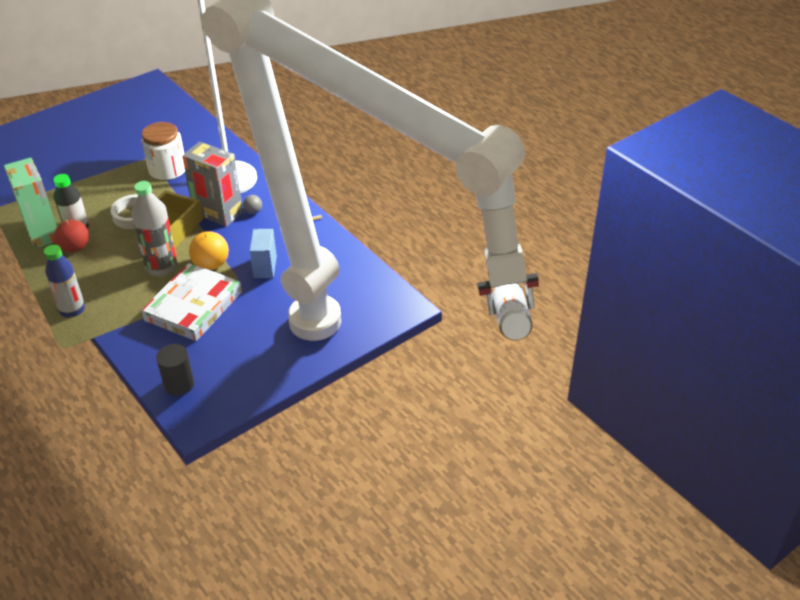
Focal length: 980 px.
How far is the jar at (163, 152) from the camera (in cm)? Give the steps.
True size: about 13.1 cm
Edges: (157, 122), (169, 179)
Apparent size = sqrt((169 - 157)^2 + (179 - 122)^2) = 58 px
Distance from the camera = focal length * true size / apparent size = 980 * 13.1 / 58 = 221.3 cm
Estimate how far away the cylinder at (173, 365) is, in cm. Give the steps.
True size: about 9.3 cm
Edges: (169, 345), (181, 394)
Apparent size = sqrt((181 - 169)^2 + (394 - 345)^2) = 50 px
Distance from the camera = focal length * true size / apparent size = 980 * 9.3 / 50 = 182.3 cm
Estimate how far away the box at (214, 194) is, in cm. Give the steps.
True size: about 17.5 cm
Edges: (206, 144), (219, 223)
Apparent size = sqrt((219 - 206)^2 + (223 - 144)^2) = 80 px
Distance from the camera = focal length * true size / apparent size = 980 * 17.5 / 80 = 214.4 cm
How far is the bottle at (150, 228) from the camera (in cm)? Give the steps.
True size: about 6.5 cm
Edges: (136, 232), (168, 224)
Apparent size = sqrt((168 - 136)^2 + (232 - 224)^2) = 33 px
Distance from the camera = focal length * true size / apparent size = 980 * 6.5 / 33 = 193.0 cm
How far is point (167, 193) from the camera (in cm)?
217.3
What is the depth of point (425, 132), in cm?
149.8
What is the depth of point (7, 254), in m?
3.422
